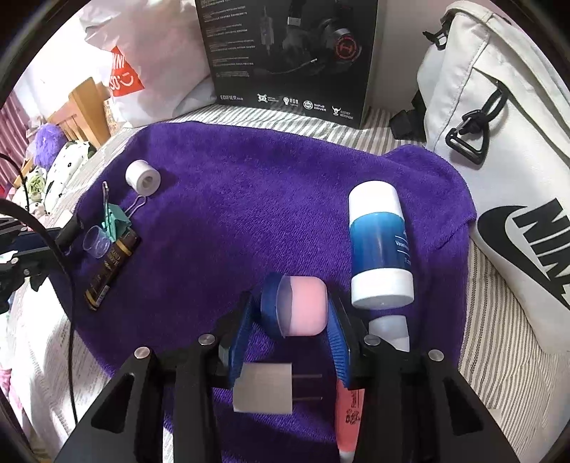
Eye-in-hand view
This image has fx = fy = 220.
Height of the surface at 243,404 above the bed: 1 inch
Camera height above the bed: 5 inches
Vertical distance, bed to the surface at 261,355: 0 inches
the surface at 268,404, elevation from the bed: 1 inch
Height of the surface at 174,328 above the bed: 0 inches
